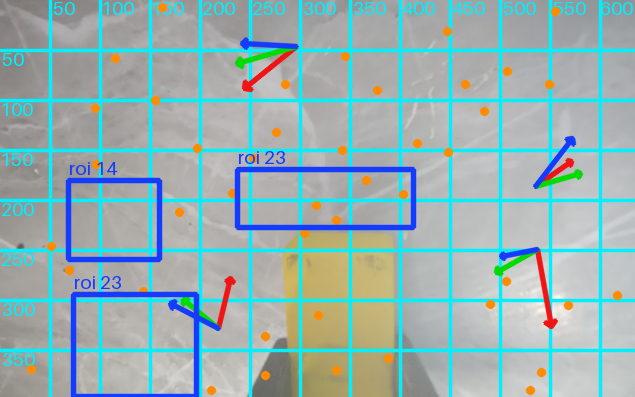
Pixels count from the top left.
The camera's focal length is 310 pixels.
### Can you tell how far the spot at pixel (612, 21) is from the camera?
~0.069 metres

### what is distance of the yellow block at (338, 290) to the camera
~0.083 metres

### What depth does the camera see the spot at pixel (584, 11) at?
~0.070 metres

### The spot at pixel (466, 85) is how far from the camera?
~0.080 metres

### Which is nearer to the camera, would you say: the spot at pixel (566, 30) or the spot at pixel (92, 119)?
the spot at pixel (566, 30)

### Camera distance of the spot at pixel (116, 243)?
~0.117 metres

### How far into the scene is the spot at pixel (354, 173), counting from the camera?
~0.092 metres

